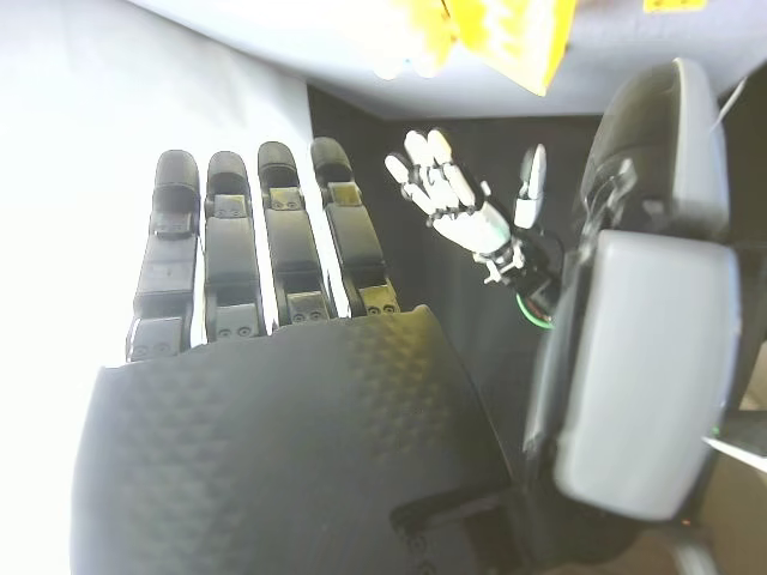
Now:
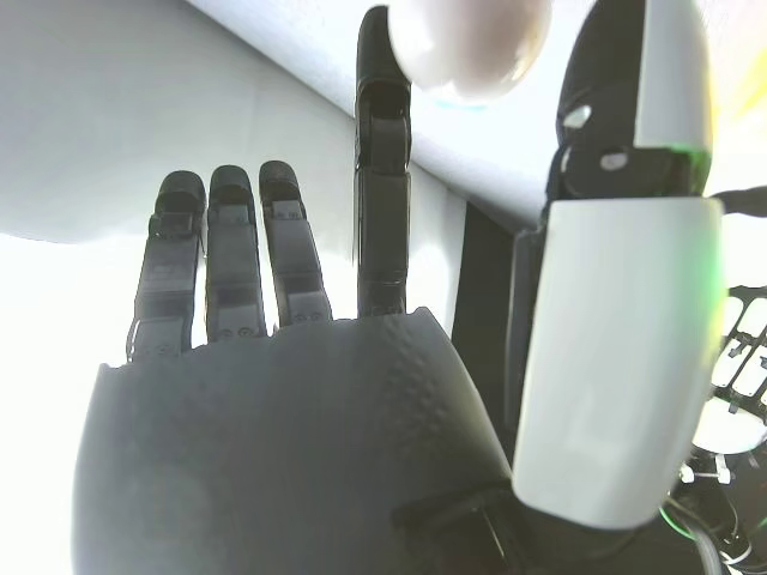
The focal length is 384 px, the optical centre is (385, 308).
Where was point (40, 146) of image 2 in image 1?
out of view
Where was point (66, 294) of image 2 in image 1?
out of view
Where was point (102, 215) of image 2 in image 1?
out of view
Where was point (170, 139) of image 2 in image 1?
out of view
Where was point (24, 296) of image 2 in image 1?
out of view
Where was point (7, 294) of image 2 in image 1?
out of view
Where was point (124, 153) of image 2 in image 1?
out of view
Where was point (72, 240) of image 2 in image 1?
out of view
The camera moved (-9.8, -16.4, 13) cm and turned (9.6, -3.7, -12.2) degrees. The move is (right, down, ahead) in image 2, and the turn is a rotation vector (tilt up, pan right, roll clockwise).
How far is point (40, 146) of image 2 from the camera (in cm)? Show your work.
Match in image 1: out of view, so can't triangulate
Depth by eye ≈ 17.5 cm
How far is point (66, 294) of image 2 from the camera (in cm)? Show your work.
Match in image 1: out of view, so can't triangulate
Depth by eye ≈ 19.4 cm
